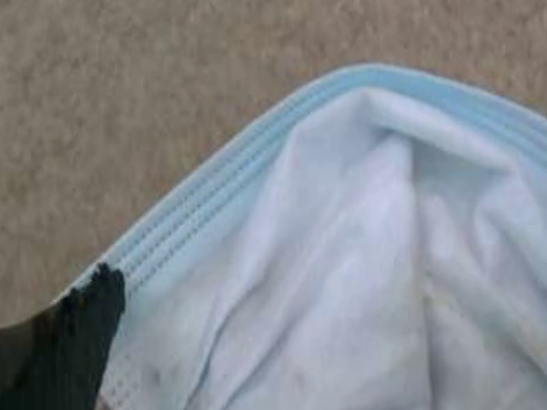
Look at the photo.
The picture puts the crumpled face mask at 403,382 at a depth of 4.5 inches.
The spot at pixel 506,210 has a depth from the camera of 4.9 inches.
A straight line from the spot at pixel 432,368 to the spot at pixel 293,280 would be 1.3 inches long.
